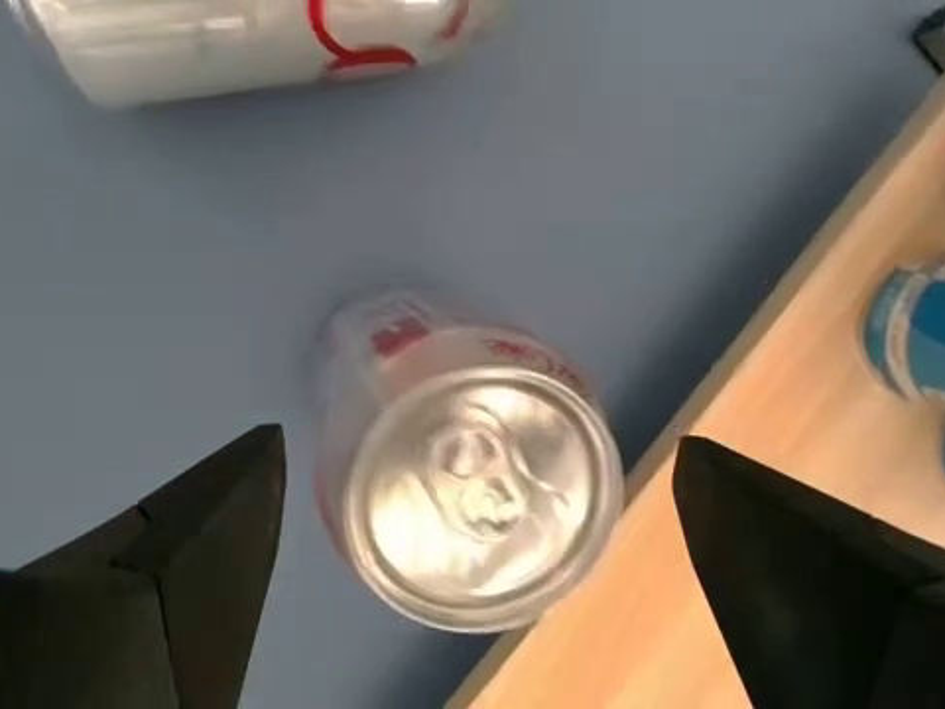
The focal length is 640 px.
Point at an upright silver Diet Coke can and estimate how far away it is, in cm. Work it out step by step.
Location: (469, 491)
Edge pixels: (469, 322), (469, 633)
Size in pixels = 633 - 322 = 311 px
True size ≈ 6.5 cm
Depth = focal length × true size / size in pixels = 640 × 6.5 / 311 = 13.4 cm
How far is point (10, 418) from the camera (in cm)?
21.2
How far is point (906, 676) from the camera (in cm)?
6.1
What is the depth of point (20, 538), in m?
0.218
